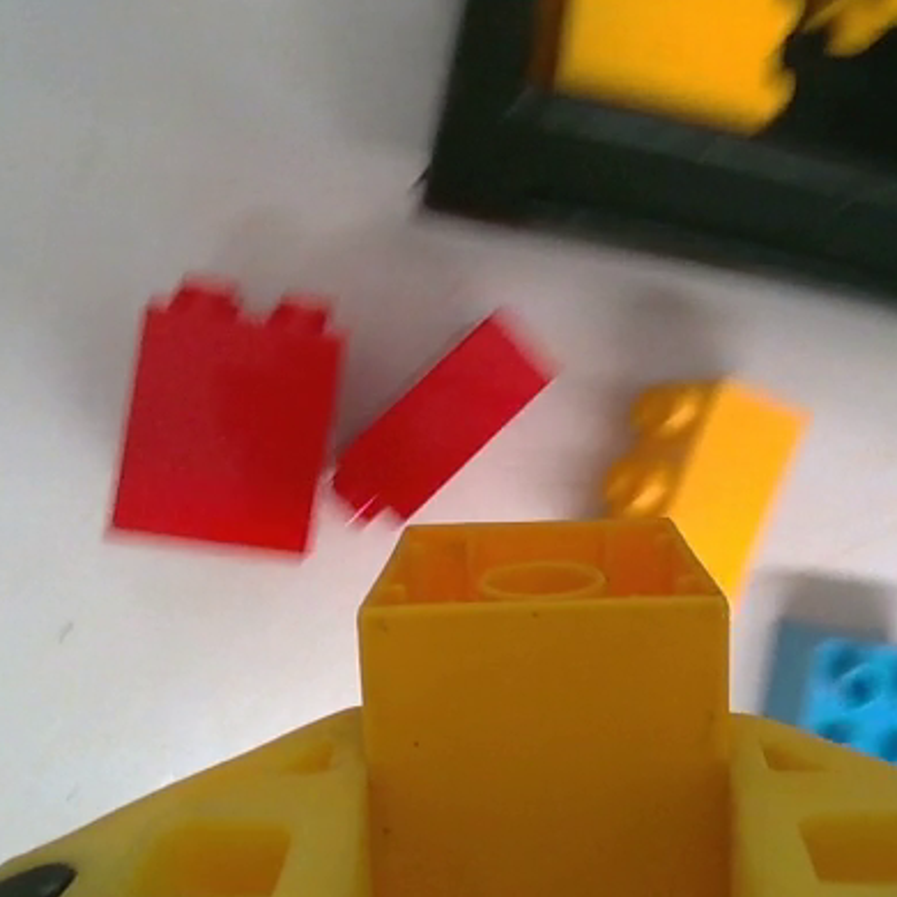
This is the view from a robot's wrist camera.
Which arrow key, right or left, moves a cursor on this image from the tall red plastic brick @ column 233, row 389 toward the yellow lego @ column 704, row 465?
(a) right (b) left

a

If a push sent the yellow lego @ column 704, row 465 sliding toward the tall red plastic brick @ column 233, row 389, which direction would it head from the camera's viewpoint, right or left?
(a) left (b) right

a

